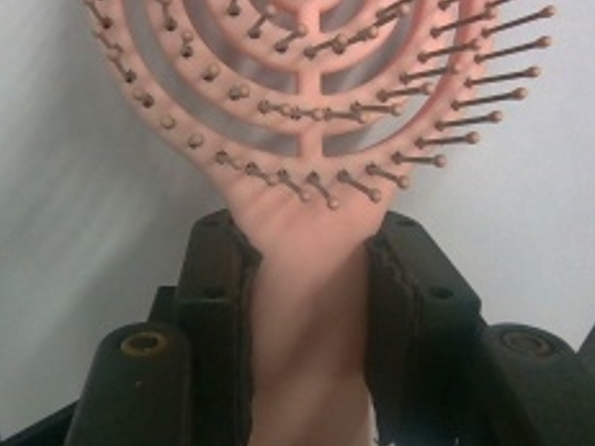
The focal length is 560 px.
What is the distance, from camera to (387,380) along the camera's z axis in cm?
8.2

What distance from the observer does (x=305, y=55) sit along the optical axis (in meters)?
0.082

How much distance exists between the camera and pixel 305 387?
0.089 m

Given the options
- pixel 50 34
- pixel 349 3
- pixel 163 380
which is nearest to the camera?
pixel 163 380

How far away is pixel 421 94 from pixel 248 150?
29 mm

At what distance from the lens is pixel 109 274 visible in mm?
120

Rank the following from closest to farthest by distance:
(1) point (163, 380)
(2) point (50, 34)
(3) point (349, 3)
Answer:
(1) point (163, 380)
(3) point (349, 3)
(2) point (50, 34)

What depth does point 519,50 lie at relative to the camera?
0.126 m

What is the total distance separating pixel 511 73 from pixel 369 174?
0.198 ft

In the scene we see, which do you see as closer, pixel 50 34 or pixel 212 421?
pixel 212 421

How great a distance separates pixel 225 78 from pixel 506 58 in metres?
0.078

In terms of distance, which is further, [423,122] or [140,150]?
[140,150]

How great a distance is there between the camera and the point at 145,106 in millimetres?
80

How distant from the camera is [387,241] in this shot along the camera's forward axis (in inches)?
3.57

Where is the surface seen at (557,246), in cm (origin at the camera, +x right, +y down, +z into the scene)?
(6.1, 0.6, 13.6)

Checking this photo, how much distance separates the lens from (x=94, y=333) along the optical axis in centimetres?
12.1

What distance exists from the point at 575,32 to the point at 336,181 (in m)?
0.080

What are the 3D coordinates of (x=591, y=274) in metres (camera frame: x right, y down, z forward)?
(0.069, 0.012, 0.138)

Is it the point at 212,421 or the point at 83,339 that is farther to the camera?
the point at 83,339

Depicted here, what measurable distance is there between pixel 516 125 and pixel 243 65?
75mm

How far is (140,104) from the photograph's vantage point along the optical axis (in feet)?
0.259

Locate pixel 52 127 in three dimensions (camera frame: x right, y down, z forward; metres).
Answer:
(-0.053, -0.020, 0.116)
